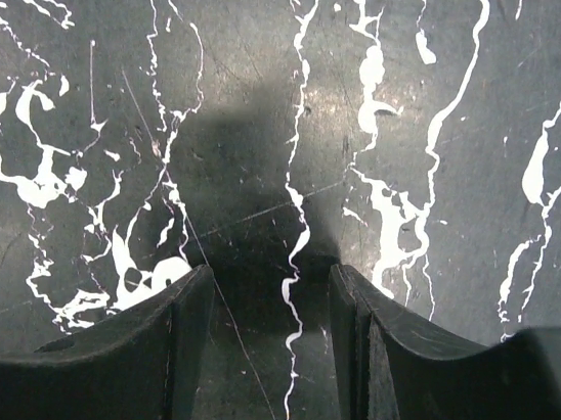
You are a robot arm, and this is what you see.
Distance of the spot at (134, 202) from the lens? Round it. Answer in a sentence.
The depth of the spot at (134, 202) is 15 cm.
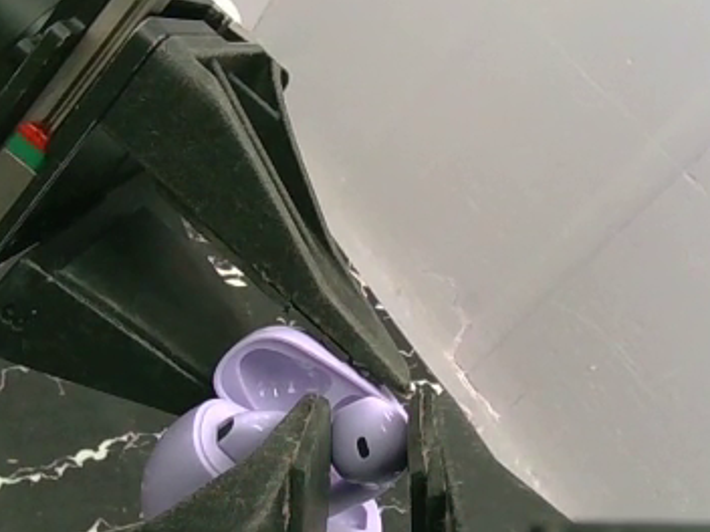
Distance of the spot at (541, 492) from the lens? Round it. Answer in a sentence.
The depth of the spot at (541, 492) is 59 cm.
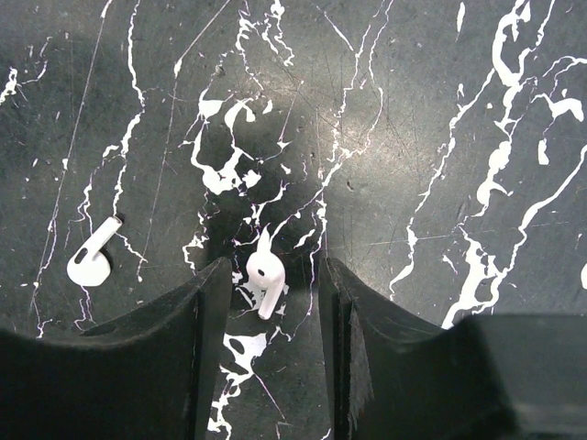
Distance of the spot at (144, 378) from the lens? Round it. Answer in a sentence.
The depth of the spot at (144, 378) is 6 cm.
